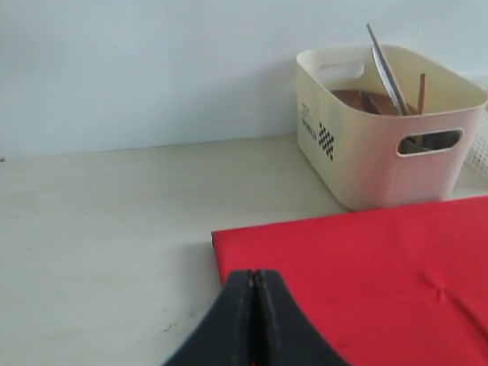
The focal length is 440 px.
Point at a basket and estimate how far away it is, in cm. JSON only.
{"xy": [352, 146], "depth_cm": 49.6}
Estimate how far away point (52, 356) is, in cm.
38.7
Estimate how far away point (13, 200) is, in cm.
57.7
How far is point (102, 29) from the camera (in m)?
0.578
